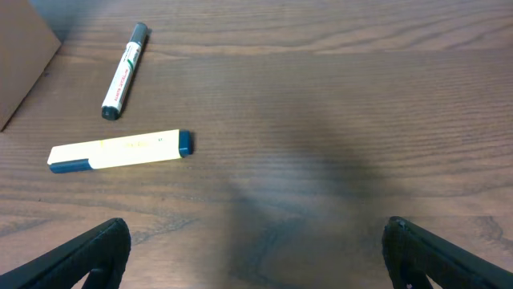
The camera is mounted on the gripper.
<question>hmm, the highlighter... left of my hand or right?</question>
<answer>Left, no doubt.</answer>
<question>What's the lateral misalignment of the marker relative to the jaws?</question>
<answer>Probably 13.5 cm to the left.</answer>
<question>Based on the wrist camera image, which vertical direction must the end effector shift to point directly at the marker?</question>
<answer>Up in the wrist-cam view.</answer>
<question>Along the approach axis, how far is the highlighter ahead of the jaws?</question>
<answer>About 11.9 cm.</answer>
